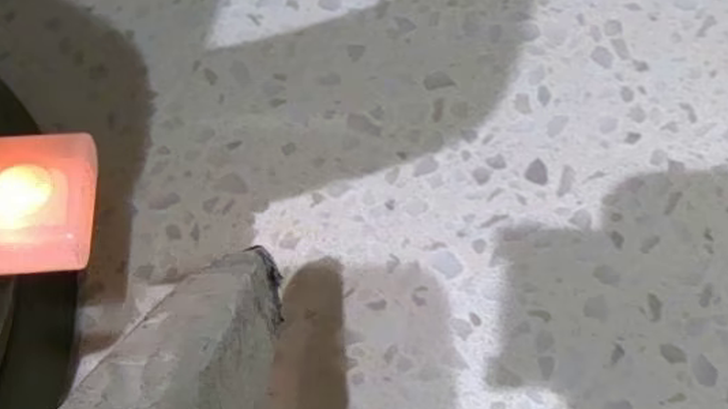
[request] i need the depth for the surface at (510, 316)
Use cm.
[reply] About 14.1 centimetres from the camera.
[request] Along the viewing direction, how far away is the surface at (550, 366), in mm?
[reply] Around 136 millimetres.
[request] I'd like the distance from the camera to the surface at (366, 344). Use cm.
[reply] Maybe 14.4 centimetres.
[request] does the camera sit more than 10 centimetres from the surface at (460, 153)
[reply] yes
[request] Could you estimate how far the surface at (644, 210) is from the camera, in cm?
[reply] 14.4 centimetres, roughly.
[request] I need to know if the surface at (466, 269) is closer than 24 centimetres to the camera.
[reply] yes
